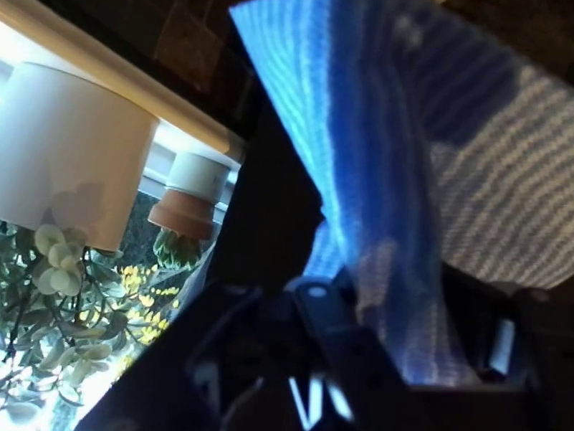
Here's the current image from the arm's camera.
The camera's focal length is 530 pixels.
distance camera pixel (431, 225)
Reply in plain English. It's 13.7 cm away.
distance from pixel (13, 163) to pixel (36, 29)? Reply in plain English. About 7.9 cm.
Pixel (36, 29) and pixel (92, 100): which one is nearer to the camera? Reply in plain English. Pixel (36, 29), I think.
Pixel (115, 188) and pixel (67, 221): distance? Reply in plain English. I'd say 3.5 cm.
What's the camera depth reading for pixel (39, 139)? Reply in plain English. Pixel (39, 139) sits about 29.3 cm away.
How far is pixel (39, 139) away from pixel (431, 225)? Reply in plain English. 23.9 cm
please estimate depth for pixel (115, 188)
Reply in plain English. 31.9 cm, roughly.
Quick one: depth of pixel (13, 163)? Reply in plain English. Roughly 29.0 cm from the viewpoint.
